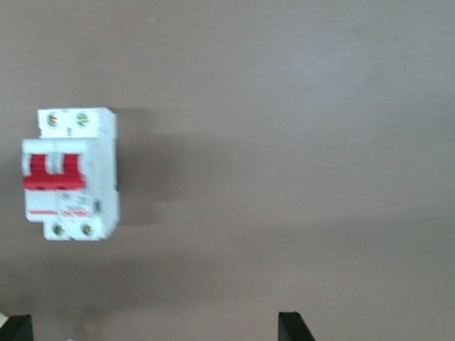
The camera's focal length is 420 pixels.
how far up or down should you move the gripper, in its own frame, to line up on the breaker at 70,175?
5.0 cm up
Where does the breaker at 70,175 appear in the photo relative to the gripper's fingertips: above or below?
above
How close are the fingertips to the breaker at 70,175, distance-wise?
9.1 cm
